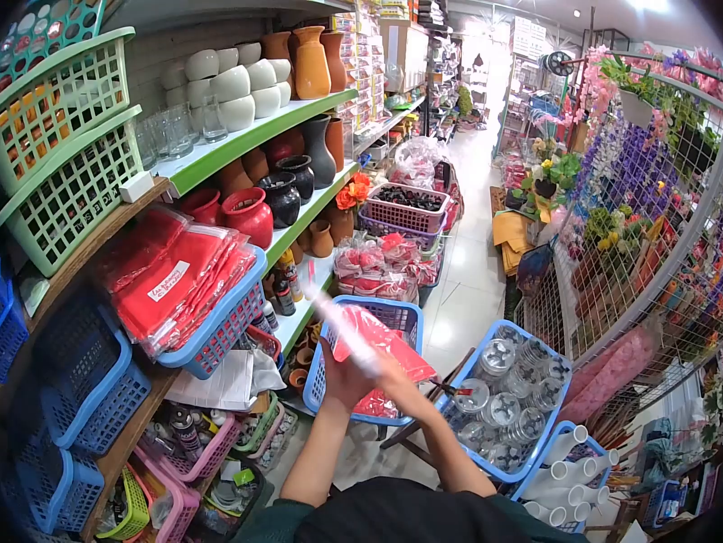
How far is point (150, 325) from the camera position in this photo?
0.343 m

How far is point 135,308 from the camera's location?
0.369 meters

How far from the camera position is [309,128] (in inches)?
35.28

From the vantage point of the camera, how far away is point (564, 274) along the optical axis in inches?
44.24

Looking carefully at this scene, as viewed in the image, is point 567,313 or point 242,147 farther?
point 567,313

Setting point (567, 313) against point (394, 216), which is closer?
point (567, 313)

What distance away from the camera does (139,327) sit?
1.108 ft

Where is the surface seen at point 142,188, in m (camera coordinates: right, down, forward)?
(-0.341, -0.128, 0.318)

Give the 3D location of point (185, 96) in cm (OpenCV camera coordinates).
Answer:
(-49.3, -49.0, 54.2)

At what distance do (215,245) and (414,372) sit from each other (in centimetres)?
43.1

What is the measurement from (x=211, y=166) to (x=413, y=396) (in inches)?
22.37

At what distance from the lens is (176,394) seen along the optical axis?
0.595 m

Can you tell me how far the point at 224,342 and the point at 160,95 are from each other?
30.42 inches

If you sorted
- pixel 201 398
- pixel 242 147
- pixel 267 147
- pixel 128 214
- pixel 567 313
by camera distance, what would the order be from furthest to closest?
1. pixel 567 313
2. pixel 267 147
3. pixel 201 398
4. pixel 242 147
5. pixel 128 214

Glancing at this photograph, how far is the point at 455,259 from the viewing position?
2311mm

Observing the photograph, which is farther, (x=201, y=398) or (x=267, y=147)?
(x=267, y=147)

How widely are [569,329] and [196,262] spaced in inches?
52.06

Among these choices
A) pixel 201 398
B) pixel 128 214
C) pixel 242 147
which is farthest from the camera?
pixel 201 398

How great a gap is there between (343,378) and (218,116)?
62.1cm

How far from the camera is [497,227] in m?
2.138

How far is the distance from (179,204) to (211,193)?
0.321 feet

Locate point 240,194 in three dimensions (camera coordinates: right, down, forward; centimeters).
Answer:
(-33.7, -21.5, 69.9)

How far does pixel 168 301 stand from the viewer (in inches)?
15.19
